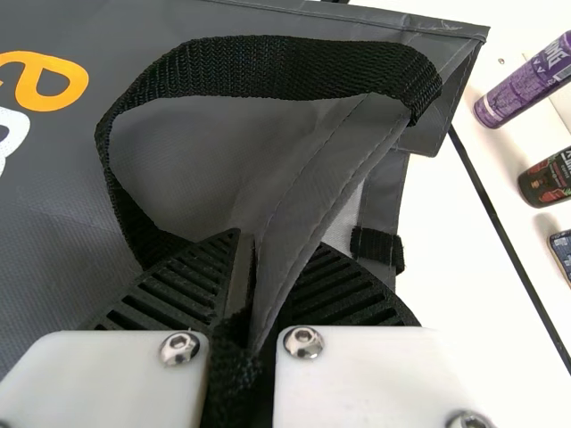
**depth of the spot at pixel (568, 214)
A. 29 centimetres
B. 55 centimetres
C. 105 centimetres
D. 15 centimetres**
B

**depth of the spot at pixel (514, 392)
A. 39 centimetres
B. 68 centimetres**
A

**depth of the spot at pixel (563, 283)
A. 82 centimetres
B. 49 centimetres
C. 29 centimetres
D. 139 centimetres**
B

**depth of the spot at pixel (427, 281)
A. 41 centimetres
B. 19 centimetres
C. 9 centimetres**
A

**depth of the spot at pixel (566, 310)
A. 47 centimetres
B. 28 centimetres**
A

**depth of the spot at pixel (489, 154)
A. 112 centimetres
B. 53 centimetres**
B

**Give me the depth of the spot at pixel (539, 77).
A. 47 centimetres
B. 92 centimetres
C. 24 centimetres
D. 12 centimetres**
A

